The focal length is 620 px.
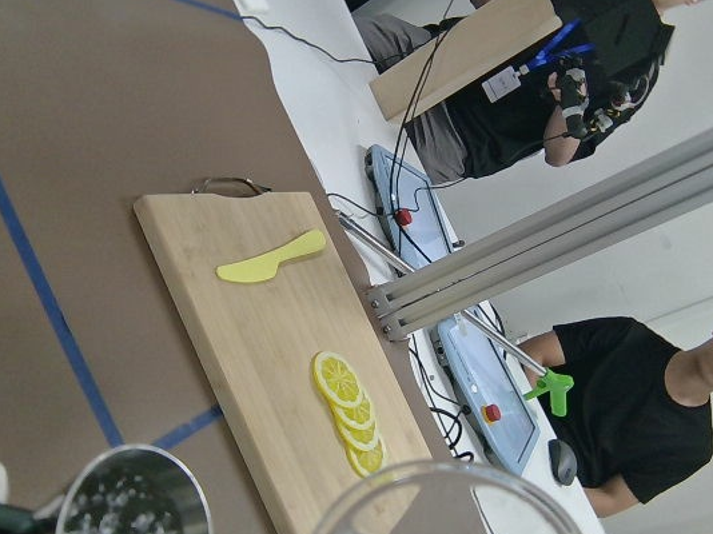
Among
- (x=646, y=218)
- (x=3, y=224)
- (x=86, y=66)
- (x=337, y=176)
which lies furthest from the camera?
(x=337, y=176)

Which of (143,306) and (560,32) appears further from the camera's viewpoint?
(560,32)

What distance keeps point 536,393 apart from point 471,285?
697 millimetres

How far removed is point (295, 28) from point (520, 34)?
0.431 meters

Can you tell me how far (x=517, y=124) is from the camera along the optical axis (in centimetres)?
158.8

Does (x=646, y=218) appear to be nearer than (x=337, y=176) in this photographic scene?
Yes

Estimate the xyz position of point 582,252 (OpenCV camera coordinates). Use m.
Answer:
(0.223, -0.014, 0.601)

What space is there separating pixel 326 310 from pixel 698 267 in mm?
2114

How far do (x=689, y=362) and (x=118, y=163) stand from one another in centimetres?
150.6

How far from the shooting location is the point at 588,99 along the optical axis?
1.341 meters

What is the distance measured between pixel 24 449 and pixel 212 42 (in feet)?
1.603

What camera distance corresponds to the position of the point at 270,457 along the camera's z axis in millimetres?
466

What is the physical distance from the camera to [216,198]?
54.7 centimetres

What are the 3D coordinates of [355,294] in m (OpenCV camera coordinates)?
(-0.001, 0.030, 0.667)

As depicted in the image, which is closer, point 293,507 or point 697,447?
point 293,507

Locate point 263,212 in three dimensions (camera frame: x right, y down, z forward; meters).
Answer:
(-0.088, -0.051, 0.592)

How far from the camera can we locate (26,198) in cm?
41.5

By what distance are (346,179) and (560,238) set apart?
51.2 centimetres

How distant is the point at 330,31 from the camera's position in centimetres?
128.6

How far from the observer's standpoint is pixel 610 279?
2.409m

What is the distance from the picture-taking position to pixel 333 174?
102.5 cm

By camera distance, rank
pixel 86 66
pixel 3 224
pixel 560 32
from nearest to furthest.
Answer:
1. pixel 3 224
2. pixel 86 66
3. pixel 560 32

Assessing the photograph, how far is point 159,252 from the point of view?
0.477m
